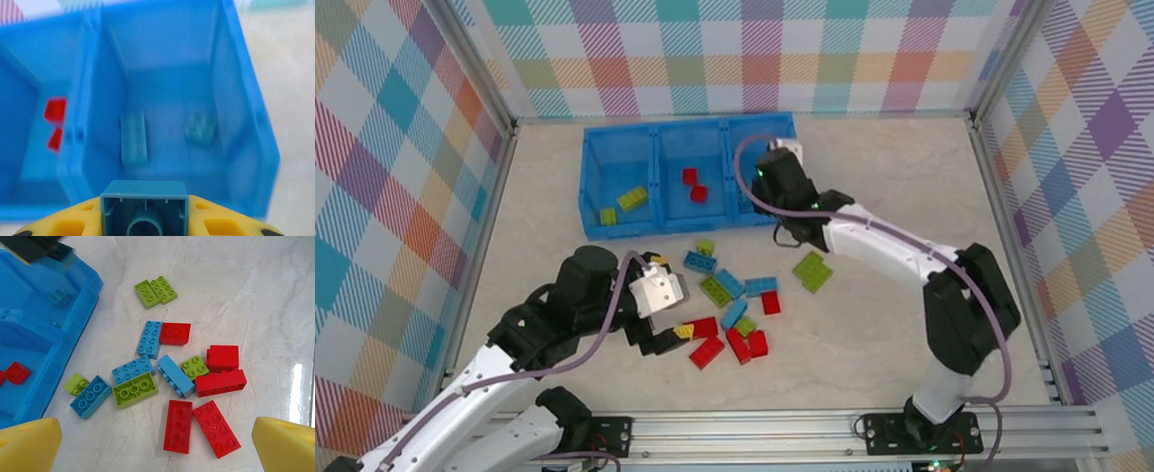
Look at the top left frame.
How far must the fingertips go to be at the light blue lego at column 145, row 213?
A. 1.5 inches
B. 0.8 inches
B.
